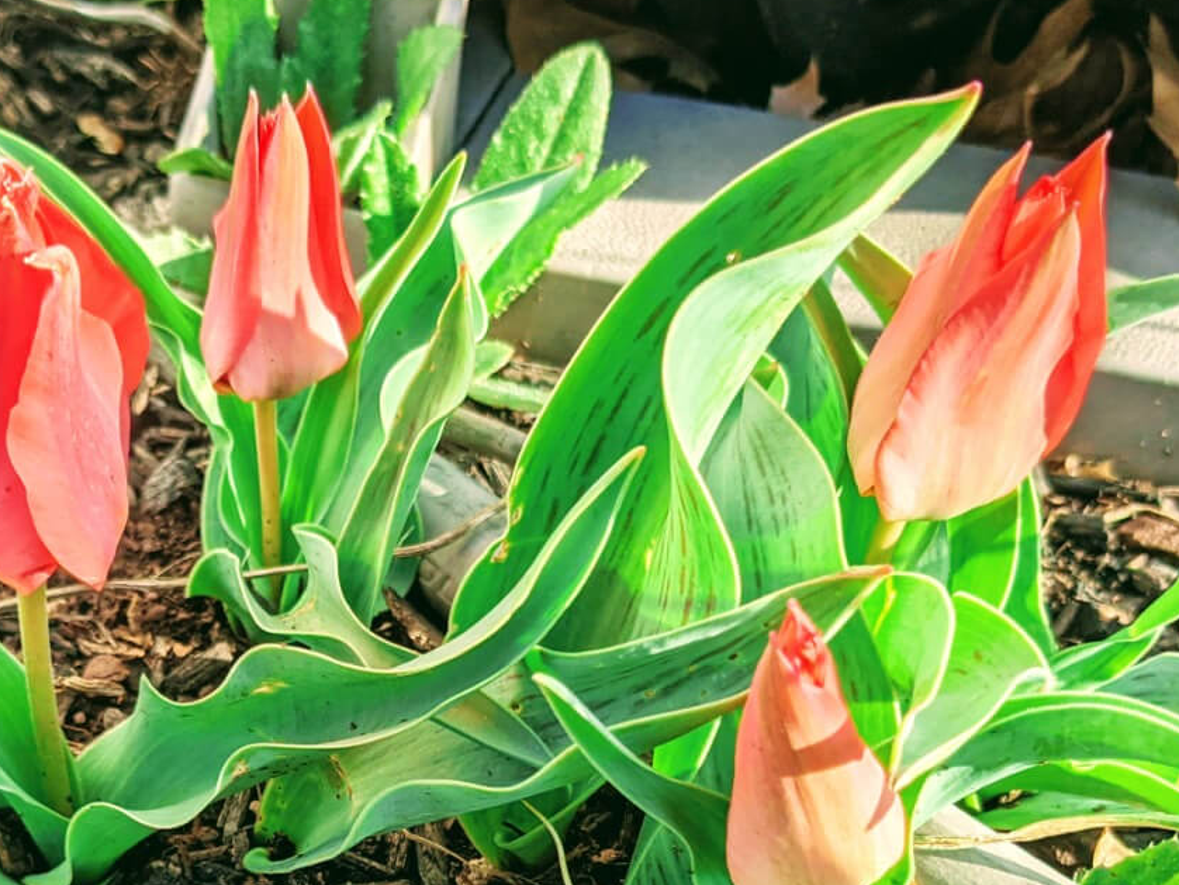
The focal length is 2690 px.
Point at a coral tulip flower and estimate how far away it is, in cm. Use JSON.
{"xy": [20, 396], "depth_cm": 42.4}
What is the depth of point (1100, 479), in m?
0.66
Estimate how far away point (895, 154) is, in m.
0.47
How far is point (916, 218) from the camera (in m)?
0.68
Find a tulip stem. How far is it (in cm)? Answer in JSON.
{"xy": [42, 699], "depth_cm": 49.4}
